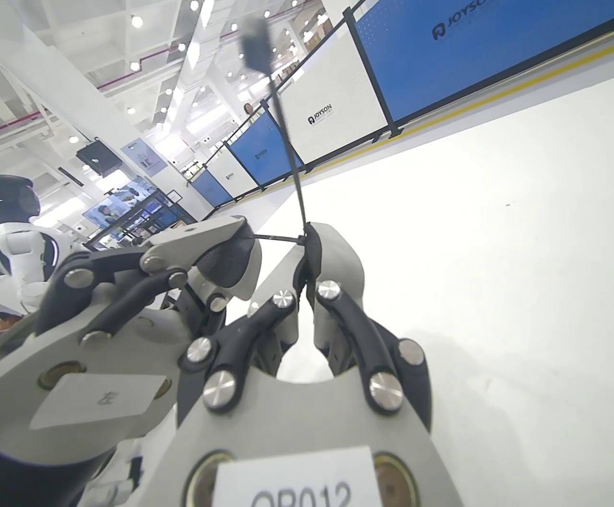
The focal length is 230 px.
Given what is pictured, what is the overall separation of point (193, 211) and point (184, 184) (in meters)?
0.598

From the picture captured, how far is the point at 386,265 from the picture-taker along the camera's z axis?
10.33 inches

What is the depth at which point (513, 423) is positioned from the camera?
0.121 metres

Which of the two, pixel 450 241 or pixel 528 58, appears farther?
pixel 528 58

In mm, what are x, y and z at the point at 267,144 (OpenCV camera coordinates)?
(-603, -1406, 3115)

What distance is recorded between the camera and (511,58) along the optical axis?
4.771 ft

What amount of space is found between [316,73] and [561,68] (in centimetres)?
179.7

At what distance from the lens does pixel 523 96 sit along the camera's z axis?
4.497 feet

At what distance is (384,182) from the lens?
1.324 feet

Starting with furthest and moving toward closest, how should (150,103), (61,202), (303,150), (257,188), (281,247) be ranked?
(150,103) > (61,202) > (257,188) > (303,150) > (281,247)

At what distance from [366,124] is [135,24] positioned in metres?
5.714

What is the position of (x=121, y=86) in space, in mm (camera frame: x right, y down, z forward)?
(-4391, -3599, 4921)

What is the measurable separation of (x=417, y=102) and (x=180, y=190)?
4575 mm

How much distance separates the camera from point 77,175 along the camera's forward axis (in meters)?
4.602

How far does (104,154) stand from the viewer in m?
3.902

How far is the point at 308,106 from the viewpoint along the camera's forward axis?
2421mm

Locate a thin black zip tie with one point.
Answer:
(293, 166)

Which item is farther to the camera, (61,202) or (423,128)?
(61,202)
